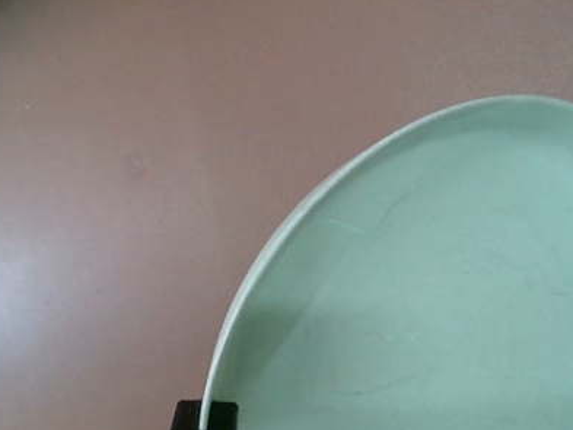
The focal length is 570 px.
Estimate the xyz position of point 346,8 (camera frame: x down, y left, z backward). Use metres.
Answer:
(-0.139, -0.039, -0.384)

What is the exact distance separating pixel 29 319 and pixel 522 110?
68.1 centimetres

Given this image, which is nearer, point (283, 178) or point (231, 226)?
point (283, 178)

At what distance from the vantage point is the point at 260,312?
0.16 metres

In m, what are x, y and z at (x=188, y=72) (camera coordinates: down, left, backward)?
(-0.122, 0.084, -0.478)

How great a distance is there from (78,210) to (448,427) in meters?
0.50

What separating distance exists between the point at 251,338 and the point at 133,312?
1.431 ft

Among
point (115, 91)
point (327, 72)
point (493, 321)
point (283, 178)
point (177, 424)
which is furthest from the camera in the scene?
point (115, 91)

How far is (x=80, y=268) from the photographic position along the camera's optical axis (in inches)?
24.09

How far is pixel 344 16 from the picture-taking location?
15.19 inches

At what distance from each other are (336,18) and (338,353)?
0.28 m

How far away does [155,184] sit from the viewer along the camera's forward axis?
0.52m

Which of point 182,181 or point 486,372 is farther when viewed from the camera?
point 182,181

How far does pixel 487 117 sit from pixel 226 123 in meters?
0.32

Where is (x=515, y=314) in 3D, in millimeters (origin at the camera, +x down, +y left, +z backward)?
(33, -75, -191)

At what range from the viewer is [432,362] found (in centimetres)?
18.6

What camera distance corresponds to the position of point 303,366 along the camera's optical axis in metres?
0.17

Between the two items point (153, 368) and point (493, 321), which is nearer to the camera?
point (493, 321)

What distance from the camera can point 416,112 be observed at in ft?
1.20

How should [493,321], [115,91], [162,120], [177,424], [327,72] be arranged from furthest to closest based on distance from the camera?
[115,91]
[162,120]
[327,72]
[493,321]
[177,424]

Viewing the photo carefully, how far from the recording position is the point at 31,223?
2.178 ft

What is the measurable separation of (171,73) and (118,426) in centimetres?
38.3

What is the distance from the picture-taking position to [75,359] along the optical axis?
0.64 meters
